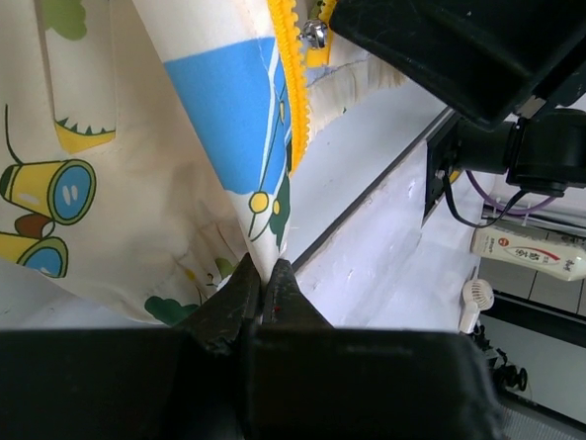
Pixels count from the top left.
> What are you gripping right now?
Cream fabric with a printed pattern
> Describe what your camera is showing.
A black gripper pinches cream fabric printed with blue, green and yellow designs and fitted with a yellow zipper, above a white surface, with black equipment, cables and a white tube off to the right.
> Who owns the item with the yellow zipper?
Can't tell from the photo
> Using depth, how far is the point at column 38, row 270 from the yellow zipper teeth at column 286, row 58?
Roughly 4.0 inches
